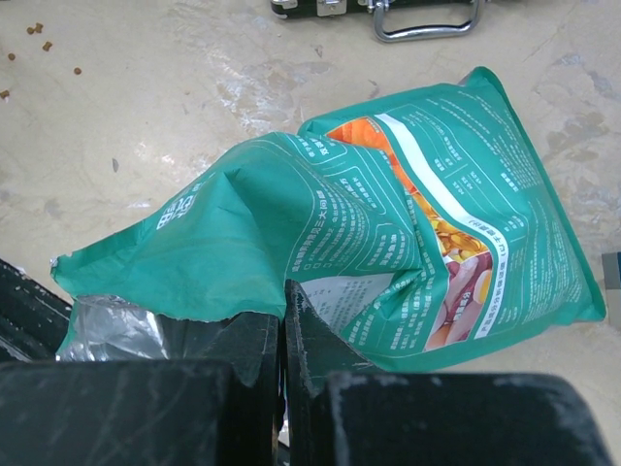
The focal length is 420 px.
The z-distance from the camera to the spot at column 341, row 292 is 18.7cm.
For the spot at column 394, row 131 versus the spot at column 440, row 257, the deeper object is the spot at column 394, row 131.
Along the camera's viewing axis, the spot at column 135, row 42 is 43.9cm out.
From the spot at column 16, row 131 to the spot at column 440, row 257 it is 45.2cm.
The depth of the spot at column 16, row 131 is 42.9cm.
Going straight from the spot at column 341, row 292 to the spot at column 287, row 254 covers 3.8cm.
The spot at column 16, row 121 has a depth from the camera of 43.0cm.
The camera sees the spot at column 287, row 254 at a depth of 16.2cm.
